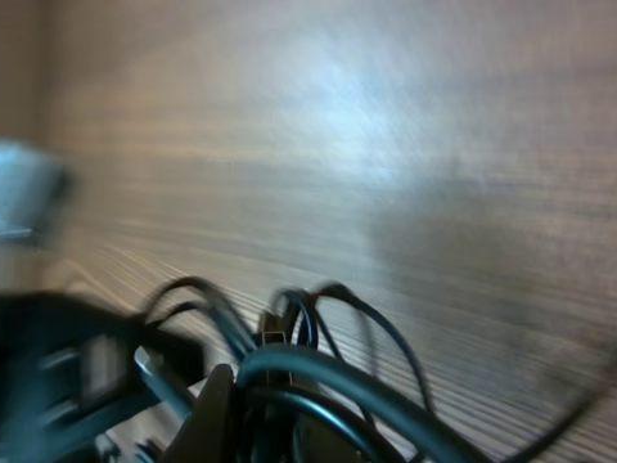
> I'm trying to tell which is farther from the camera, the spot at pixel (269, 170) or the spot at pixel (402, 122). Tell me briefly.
The farther one is the spot at pixel (269, 170).
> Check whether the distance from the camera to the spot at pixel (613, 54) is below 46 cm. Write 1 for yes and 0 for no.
1
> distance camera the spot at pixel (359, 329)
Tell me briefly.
I'd estimate 30.8 cm.
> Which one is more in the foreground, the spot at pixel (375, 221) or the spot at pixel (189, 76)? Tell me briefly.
That's the spot at pixel (375, 221).
